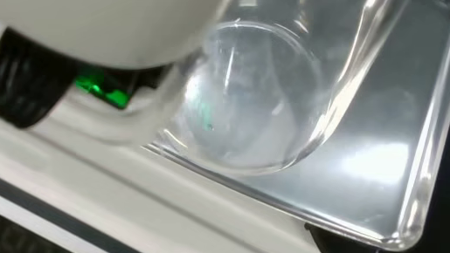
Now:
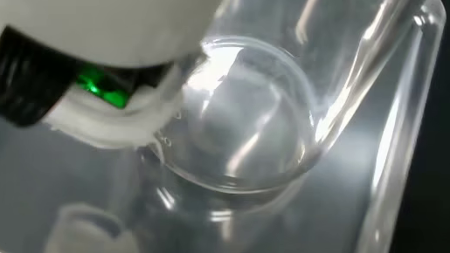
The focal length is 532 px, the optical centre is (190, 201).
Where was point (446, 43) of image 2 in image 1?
out of view
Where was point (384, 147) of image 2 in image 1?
[432, 93]
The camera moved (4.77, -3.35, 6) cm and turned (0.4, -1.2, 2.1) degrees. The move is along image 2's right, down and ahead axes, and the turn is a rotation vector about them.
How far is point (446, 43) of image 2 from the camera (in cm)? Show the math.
Match in image 1: out of view, so can't triangulate
Estimated depth ≈ 22.9 cm
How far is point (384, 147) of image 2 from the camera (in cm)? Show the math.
Match in image 1: (432, 93)
Lens distortion: small
Without the rotation = (432, 93) rotated by (-0.4, 1.2, -2.1) degrees = (441, 87)
Shift in y = 87 - 147 = -60 px
Pixels from centre = 87 - 201 = -114 px
Depth = (focal length · move down - pixels from centre · move ahead) / shift = (532 · (-3.35) - (-114) · 6) / (-60) = (-1782.2 - (-684)) / (-60) = -1098.2 / (-60) = 18.3 cm
